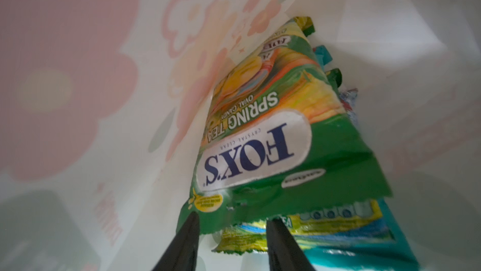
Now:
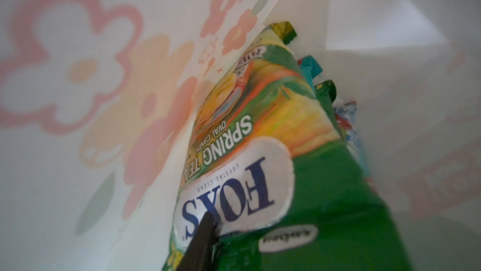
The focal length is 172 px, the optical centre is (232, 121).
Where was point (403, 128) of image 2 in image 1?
[393, 109]
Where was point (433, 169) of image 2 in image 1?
[413, 139]
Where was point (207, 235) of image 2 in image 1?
on the gripper
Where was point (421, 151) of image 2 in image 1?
[405, 126]
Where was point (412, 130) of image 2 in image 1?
[400, 110]
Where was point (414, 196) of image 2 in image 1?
[397, 160]
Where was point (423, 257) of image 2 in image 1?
[400, 206]
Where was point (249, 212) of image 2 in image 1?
moved
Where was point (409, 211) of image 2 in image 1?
[392, 172]
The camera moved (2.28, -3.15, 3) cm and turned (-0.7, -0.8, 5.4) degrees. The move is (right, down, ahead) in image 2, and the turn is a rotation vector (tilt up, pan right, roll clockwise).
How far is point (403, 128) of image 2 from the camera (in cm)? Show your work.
Match in image 1: (393, 109)
Lens distortion: small
With the camera's turn undone = (393, 109) rotated by (0.7, 0.8, -5.4) degrees = (396, 91)
Parallax in y = 91 - 128 = -37 px
Pixels from centre = 91 - 121 = -30 px
Depth = (focal length * move down - pixels from centre * move ahead) / parallax = (172 * (-3.15) - (-30) * 3) / (-37) = (-541.8 - (-90)) / (-37) = -451.8 / (-37) = 12.2 cm
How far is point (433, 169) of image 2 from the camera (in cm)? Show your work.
Match in image 1: (413, 139)
Lens distortion: small
With the camera's turn undone = (413, 139) rotated by (0.7, 0.8, -5.4) degrees = (419, 120)
Parallax in y = 120 - 169 = -49 px
Pixels from centre = 120 - 121 = -1 px
Depth = (focal length * move down - pixels from centre * move ahead) / parallax = (172 * (-3.15) - (-1) * 3) / (-49) = (-541.8 - (-3)) / (-49) = -538.8 / (-49) = 11.0 cm
